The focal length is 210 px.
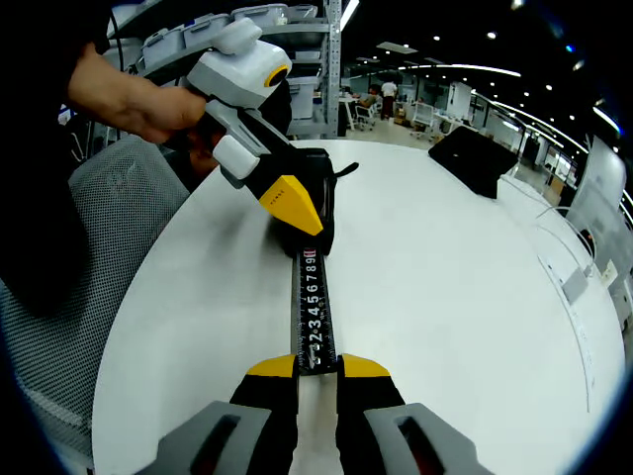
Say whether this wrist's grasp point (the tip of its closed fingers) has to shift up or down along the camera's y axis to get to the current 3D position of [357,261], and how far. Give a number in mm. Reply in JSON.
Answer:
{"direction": "up", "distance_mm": 52}

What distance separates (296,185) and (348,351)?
0.412 feet

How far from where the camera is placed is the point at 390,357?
132 mm

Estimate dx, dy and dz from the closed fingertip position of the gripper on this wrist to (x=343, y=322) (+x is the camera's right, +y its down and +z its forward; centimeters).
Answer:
(1.5, -0.8, 2.8)

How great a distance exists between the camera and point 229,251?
204 millimetres

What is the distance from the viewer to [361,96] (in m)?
3.69

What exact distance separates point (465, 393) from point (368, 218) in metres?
0.21

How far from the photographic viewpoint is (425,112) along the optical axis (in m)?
3.35

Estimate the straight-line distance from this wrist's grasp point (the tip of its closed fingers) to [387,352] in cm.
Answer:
4.8

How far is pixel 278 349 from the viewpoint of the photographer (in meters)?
0.14

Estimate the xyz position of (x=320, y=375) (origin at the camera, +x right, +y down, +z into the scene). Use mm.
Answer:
(1, 83, 123)

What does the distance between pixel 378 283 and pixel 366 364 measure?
0.10 metres

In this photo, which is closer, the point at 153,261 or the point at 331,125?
the point at 153,261

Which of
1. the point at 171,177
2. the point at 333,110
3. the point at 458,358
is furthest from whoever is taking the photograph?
the point at 333,110

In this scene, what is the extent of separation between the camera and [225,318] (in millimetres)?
151

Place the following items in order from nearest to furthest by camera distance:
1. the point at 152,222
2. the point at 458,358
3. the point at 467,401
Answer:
1. the point at 467,401
2. the point at 458,358
3. the point at 152,222

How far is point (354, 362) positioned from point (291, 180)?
0.12m

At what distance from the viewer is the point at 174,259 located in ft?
0.64

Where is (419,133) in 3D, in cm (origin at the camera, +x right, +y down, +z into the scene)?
(217.8, -256.6, 363.0)

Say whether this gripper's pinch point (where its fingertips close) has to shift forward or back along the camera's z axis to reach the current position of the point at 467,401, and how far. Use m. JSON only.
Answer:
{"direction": "back", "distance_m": 0.028}

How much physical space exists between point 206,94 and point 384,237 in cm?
21.9

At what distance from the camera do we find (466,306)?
159 millimetres

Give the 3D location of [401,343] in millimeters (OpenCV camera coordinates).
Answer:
(62, 70, 139)

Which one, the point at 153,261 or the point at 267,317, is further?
the point at 153,261

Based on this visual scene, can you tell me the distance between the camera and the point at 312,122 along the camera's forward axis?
937mm

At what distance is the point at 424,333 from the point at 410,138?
4.40 meters

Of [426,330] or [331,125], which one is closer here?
[426,330]
